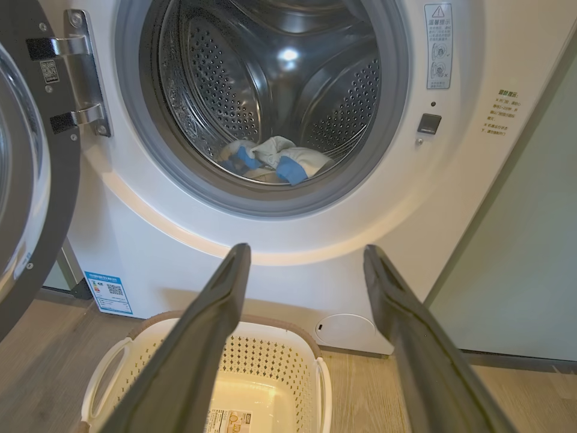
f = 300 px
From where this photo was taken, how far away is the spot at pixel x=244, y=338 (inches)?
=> 19.9
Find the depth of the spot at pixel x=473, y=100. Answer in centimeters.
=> 29.4
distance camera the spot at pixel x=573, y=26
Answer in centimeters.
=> 23.9
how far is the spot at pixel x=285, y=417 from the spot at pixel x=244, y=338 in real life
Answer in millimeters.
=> 150
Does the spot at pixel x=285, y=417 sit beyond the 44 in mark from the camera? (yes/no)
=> No.
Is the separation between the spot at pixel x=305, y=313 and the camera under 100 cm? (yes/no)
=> Yes.
